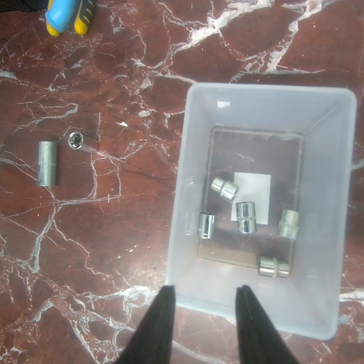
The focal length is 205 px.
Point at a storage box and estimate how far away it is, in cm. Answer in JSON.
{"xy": [327, 205], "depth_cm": 14.3}
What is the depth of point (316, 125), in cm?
17.4
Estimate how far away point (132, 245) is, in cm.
22.2
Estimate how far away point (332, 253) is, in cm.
12.9
